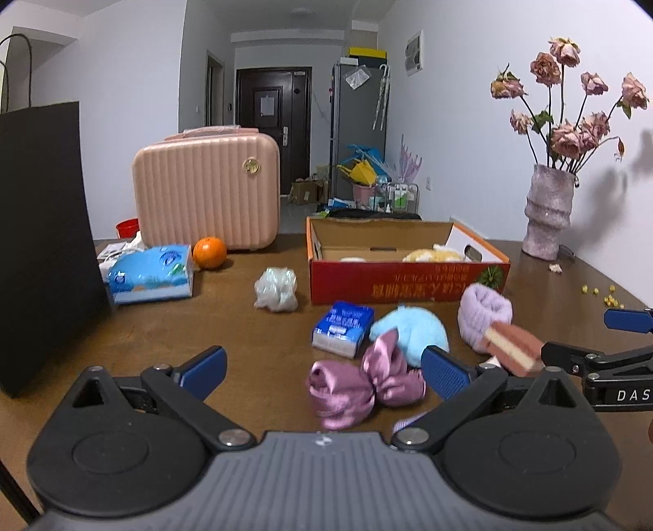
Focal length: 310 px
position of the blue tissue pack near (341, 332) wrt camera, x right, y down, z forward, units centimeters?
1.8, 6.6, 33.9
